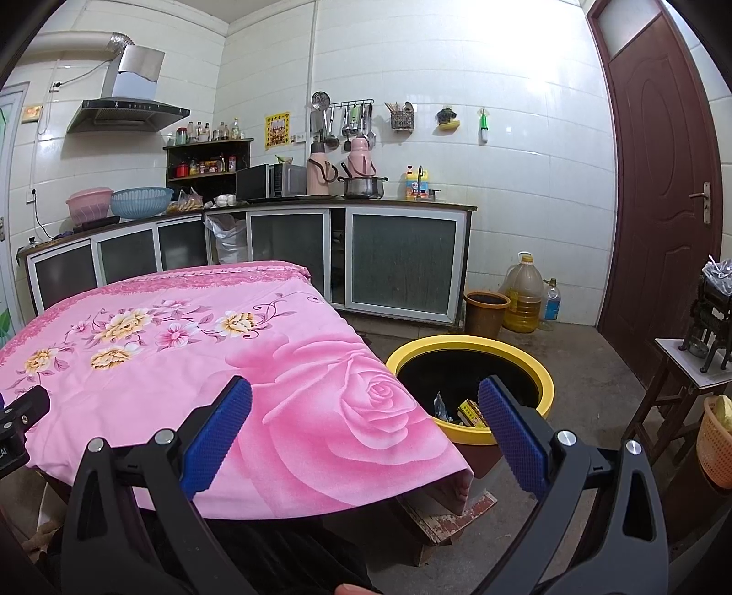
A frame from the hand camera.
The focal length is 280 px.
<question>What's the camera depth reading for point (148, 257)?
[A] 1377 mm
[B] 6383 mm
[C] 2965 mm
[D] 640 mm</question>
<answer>[A] 1377 mm</answer>
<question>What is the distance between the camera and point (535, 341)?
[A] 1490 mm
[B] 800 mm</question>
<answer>[A] 1490 mm</answer>
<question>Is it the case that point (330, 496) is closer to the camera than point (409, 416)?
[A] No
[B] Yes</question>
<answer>[B] Yes</answer>
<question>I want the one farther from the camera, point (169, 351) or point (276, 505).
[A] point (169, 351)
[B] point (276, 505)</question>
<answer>[A] point (169, 351)</answer>
